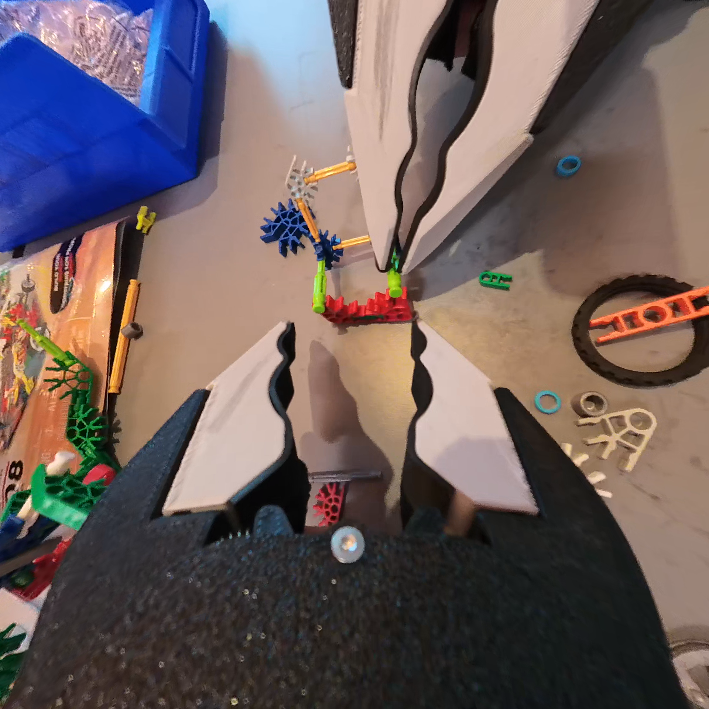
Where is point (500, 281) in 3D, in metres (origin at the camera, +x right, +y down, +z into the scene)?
(0.071, -0.035, 0.144)

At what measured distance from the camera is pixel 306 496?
153 millimetres

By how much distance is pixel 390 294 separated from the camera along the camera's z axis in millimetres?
135

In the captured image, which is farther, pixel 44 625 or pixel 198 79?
pixel 198 79

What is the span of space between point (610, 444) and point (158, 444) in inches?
5.93

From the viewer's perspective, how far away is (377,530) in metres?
0.139

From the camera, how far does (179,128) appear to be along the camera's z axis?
201mm

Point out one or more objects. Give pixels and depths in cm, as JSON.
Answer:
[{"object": "black tyre", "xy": [644, 330], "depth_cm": 11.3}, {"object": "red connector", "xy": [364, 310], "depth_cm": 15.3}, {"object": "blue bin", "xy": [76, 134], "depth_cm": 19.0}]

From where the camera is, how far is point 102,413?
0.205 meters

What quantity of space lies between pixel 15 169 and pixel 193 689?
33.3 centimetres

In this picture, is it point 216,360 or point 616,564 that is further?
point 216,360

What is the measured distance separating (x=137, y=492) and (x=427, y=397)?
79 millimetres

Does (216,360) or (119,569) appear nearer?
(119,569)

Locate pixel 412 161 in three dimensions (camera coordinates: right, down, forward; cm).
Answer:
(3.4, -11.3, 17.4)

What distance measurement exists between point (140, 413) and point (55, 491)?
10.0 cm

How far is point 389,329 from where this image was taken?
0.516 ft

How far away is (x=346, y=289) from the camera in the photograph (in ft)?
0.562

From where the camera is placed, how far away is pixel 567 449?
116 millimetres
